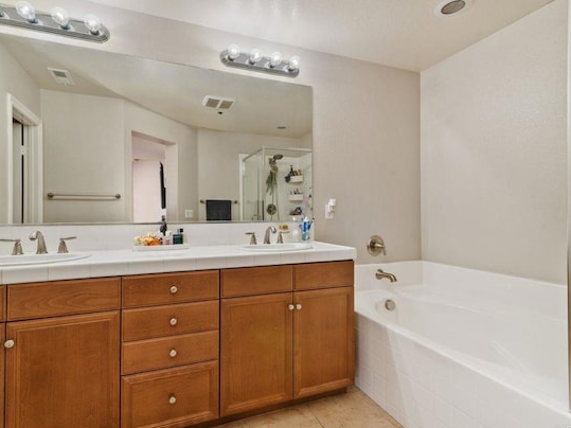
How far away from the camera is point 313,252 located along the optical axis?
1.80 metres

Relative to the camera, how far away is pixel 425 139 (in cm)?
278

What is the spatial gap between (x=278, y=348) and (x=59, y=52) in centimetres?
207

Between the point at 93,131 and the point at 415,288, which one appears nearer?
the point at 93,131

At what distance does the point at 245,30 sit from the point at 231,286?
1.71 m

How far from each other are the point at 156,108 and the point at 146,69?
0.24m

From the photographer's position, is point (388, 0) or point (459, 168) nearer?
point (388, 0)

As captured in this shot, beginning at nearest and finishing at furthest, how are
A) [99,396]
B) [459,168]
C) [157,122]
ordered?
[99,396]
[157,122]
[459,168]

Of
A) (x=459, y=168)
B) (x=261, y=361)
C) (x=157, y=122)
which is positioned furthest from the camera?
(x=459, y=168)

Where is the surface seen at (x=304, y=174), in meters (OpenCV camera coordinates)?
(0.14, -0.30, 2.38)

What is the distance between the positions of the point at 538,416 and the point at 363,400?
0.96 m

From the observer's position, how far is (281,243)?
222 centimetres

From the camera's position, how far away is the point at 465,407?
1.42 meters

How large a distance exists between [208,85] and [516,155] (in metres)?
2.10

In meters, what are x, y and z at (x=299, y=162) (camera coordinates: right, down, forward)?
(0.10, -0.39, 2.37)

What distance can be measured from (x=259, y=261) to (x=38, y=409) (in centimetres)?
111

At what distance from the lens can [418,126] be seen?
9.23ft

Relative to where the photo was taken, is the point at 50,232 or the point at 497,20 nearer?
the point at 50,232

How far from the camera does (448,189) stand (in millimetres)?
2595

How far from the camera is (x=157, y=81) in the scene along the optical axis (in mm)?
1953

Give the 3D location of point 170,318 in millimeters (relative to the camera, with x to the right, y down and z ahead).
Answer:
(-551, 496, 1465)

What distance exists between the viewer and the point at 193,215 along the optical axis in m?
2.07

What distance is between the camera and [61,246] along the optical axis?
164cm
